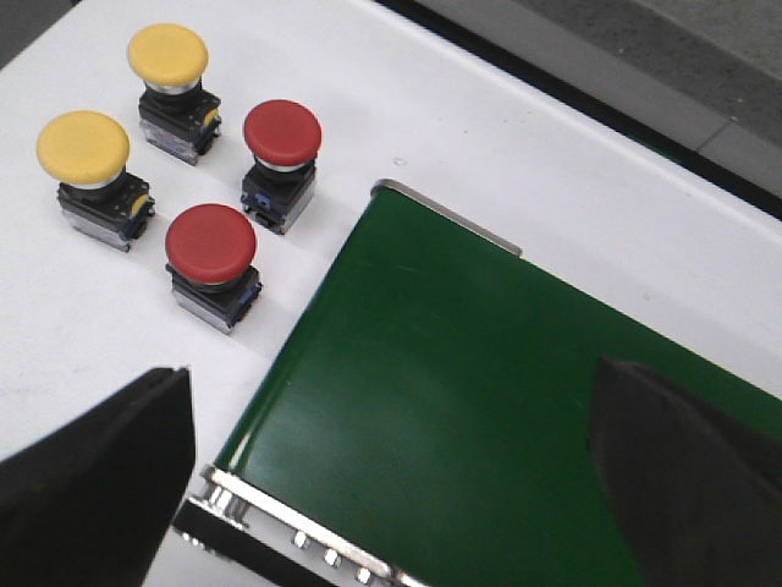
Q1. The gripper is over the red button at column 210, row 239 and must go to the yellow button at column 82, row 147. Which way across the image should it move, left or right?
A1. left

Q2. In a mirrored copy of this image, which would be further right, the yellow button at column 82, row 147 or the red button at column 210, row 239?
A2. the yellow button

